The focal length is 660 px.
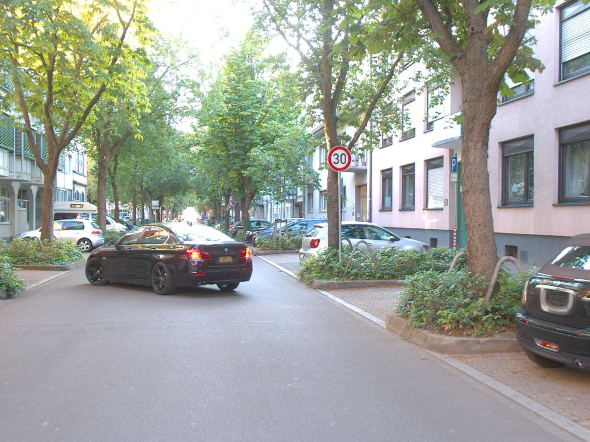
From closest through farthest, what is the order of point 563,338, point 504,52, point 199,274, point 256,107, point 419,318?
point 563,338 < point 504,52 < point 419,318 < point 199,274 < point 256,107

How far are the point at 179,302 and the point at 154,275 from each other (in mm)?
1797

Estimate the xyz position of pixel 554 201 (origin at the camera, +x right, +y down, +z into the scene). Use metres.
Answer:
(6.85, -0.49, 17.60)

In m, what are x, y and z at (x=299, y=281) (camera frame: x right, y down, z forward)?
(0.11, 1.49, 17.02)

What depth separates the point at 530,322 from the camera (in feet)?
22.1

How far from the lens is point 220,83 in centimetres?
3386

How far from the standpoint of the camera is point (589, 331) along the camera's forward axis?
5950 millimetres

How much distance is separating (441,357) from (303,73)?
11.0m

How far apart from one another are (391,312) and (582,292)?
13.2 feet

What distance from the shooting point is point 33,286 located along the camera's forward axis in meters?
15.4

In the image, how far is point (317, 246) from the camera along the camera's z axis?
18429 mm

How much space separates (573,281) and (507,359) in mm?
1466

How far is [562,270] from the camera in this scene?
6.70m

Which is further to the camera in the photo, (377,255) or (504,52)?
(377,255)

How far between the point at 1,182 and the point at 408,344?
107 feet

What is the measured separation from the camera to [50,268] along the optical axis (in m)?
19.8

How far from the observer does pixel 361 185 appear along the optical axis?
3895 centimetres

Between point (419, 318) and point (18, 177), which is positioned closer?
point (419, 318)

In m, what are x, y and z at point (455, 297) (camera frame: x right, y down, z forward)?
(2.01, 0.91, 8.29)

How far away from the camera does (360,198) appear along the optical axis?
3887 cm

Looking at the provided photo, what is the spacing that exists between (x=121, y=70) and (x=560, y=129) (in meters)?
12.1

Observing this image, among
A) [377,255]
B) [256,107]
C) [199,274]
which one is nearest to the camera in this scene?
[199,274]

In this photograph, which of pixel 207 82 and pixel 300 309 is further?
pixel 207 82
